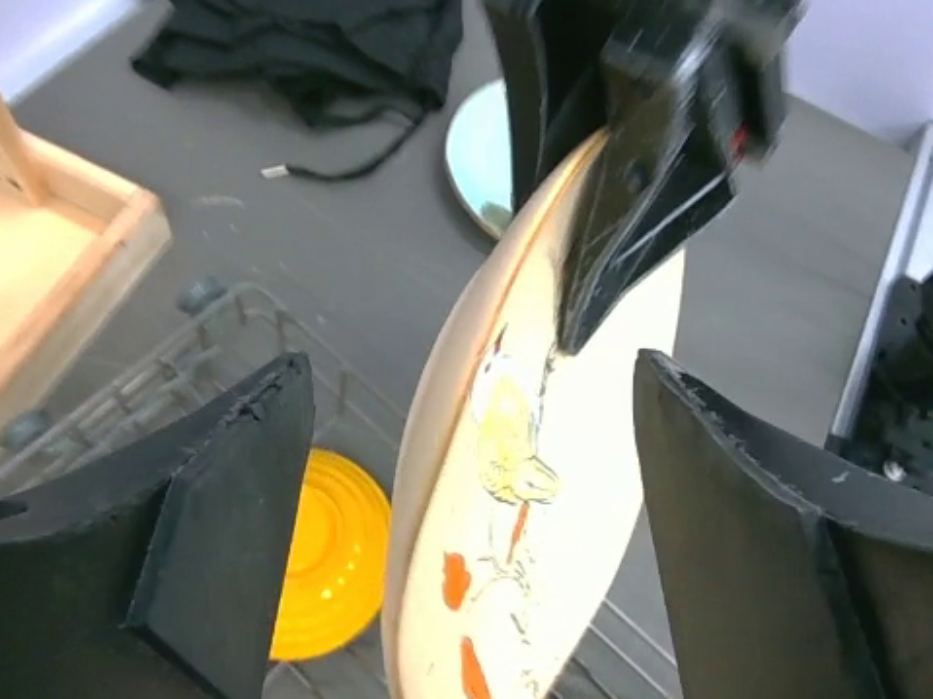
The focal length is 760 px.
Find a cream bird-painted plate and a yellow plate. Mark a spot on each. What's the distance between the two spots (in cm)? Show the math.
Cream bird-painted plate: pixel (517, 485), depth ~ 25.1 cm
Yellow plate: pixel (334, 573), depth ~ 43.7 cm
Gap in the image plane ~ 13.9 cm
Depth gap = 43.7 - 25.1 = 18.6 cm
Straight-line distance = sqrt(gap in the image plane**2 + depth gap**2) = sqrt(13.9**2 + 18.6**2) = 23.2 cm
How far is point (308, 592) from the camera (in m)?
0.43
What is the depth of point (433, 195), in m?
0.64
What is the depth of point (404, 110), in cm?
67.9
